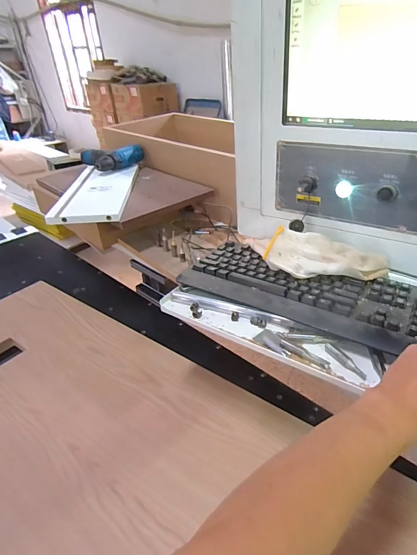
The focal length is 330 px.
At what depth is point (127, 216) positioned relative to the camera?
77.8 cm

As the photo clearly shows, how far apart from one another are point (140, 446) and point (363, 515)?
0.346 metres

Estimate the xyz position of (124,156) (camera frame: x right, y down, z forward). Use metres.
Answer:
(-0.243, -0.361, 1.007)

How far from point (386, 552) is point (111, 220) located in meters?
0.732

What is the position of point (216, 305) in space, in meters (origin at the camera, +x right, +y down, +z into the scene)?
(0.016, 0.045, 0.543)

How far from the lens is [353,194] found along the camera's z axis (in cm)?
51.8

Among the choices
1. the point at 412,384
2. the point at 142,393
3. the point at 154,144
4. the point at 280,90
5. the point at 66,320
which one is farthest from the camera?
the point at 154,144

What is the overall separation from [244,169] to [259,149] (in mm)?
50

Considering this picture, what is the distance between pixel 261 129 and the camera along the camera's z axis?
564 mm

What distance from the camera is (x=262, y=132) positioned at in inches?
22.28

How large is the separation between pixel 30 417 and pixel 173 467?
0.913 feet

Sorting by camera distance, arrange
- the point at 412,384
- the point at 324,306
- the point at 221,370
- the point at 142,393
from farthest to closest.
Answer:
the point at 221,370
the point at 142,393
the point at 324,306
the point at 412,384

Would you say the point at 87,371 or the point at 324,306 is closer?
the point at 324,306

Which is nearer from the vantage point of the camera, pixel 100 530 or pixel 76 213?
pixel 100 530

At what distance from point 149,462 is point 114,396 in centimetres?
14.7

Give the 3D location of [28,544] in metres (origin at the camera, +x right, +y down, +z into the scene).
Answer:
(-0.229, 0.346, 0.467)

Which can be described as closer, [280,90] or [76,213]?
[280,90]

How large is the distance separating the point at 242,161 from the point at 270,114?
0.097 metres

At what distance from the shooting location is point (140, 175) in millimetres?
1042

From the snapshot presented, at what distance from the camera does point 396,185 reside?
1.557ft

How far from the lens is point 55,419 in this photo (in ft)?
2.040

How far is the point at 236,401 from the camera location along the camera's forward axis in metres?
0.604

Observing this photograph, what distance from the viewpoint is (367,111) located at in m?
0.470
